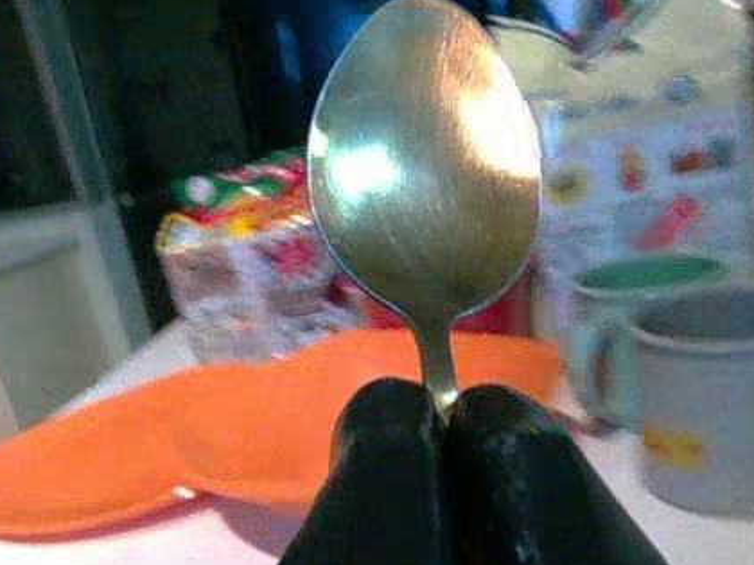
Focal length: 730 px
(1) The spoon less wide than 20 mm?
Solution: no
